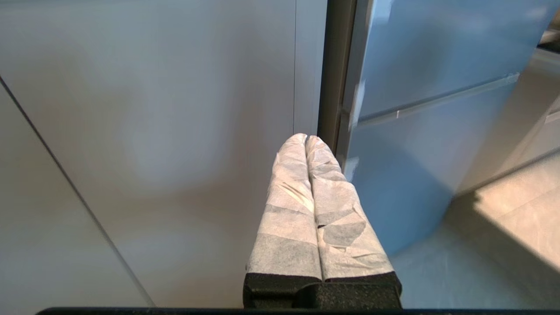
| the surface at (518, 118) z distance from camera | 119.0 centimetres |
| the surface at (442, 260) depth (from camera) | 122.4 centimetres |
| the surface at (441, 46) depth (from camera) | 61.3 centimetres |
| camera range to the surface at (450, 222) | 137.2 centimetres |
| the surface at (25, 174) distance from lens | 47.8 centimetres |
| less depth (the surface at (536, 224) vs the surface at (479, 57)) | The surface at (479, 57) |
